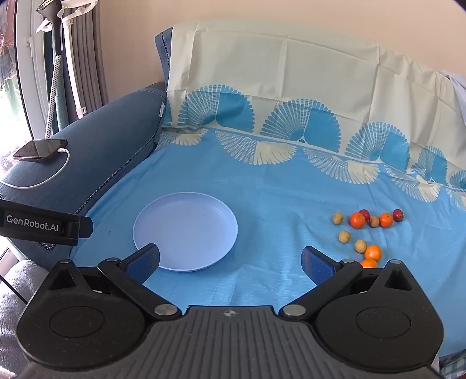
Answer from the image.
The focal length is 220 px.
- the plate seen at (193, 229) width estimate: 0.20 metres
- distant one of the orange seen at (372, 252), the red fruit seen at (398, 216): the red fruit
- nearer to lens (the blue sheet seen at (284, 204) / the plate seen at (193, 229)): the plate
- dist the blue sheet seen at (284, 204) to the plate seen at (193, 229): 0.21 metres
